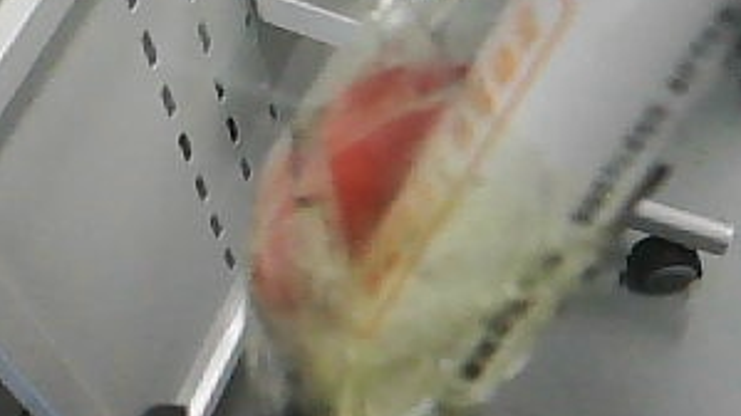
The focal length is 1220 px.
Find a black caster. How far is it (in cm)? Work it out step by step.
Pixel: (662, 268)
Endpoints: (625, 264), (700, 264)
Size in pixels = 700 − 625 = 75 px
True size ≈ 7.3 cm
Depth = focal length × true size ÷ size in pixels = 1220 × 7.3 ÷ 75 = 118.7 cm
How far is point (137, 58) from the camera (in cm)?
53.6
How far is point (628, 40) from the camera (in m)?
0.071
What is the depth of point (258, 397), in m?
0.103
